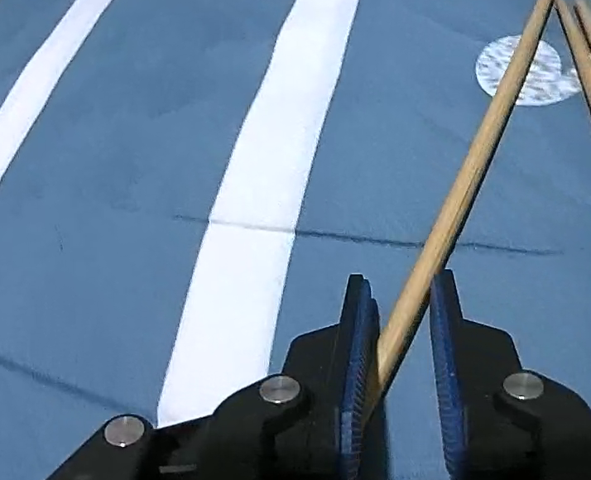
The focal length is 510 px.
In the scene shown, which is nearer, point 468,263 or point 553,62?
point 468,263

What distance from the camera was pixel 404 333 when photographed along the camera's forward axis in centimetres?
12.6

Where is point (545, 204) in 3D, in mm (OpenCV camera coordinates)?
(73, -9, 137)

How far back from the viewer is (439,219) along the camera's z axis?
13.8 cm

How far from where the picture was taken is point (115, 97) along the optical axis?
0.198 metres

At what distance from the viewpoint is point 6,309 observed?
0.518ft

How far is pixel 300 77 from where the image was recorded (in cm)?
18.1

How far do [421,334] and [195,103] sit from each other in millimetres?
118

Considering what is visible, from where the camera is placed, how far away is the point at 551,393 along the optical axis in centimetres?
7.1

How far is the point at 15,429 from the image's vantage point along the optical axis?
0.447 feet

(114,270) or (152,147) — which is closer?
(114,270)

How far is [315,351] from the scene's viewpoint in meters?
0.095

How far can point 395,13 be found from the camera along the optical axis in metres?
0.191

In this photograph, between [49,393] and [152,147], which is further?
[152,147]

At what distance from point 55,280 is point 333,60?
0.420 ft

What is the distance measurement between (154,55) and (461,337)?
177 millimetres

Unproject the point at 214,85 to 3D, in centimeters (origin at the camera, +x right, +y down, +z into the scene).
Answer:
(-3.2, -5.8, 18.9)

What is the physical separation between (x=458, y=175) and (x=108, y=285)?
113 mm

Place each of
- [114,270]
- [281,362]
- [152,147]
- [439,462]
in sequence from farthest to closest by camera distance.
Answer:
1. [152,147]
2. [114,270]
3. [281,362]
4. [439,462]

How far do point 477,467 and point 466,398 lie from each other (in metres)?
0.014

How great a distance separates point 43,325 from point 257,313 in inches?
2.93

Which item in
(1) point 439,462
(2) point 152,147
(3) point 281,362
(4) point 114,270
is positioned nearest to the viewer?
(1) point 439,462

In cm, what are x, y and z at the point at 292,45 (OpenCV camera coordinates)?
(-0.3, -7.6, 19.2)
